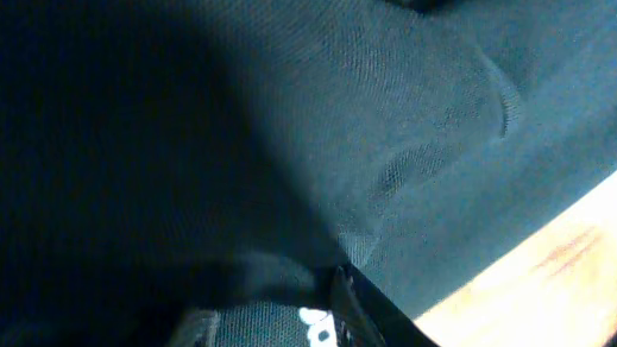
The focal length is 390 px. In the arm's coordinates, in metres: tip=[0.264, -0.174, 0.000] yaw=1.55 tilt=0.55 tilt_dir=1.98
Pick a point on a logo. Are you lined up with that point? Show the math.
Logo: pixel (314, 333)
Where the gripper would land: (262, 276)
Gap right in the picture ≈ 0.013 m
Gap up in the picture ≈ -0.019 m
Picture right, in the arm's axes = (cos(yaw), sin(yaw)) = (cos(1.55), sin(1.55)) = (0.021, 1.000)
Picture up, in the arm's axes = (-sin(yaw), cos(yaw)) = (-1.000, 0.021)
Move = gap right · picture right + gap up · picture up = 0.013 · (0.021, 1.000) + (-0.019) · (-1.000, 0.021) = (0.019, 0.013) m
New position = tip + move = (0.264, -0.174) + (0.019, 0.013) = (0.283, -0.161) m
Distance to move = √(0.019² + 0.013²) = 0.023 m
Lined up (within 0.02 m)? 0.023 ≥ 0.02, so no
